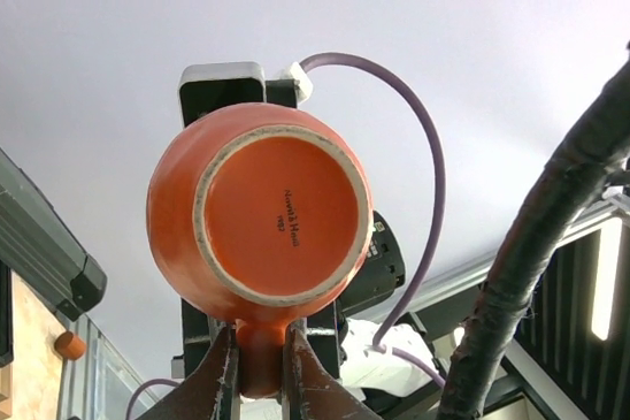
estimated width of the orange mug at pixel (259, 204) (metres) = 0.052
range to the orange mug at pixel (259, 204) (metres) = 0.107
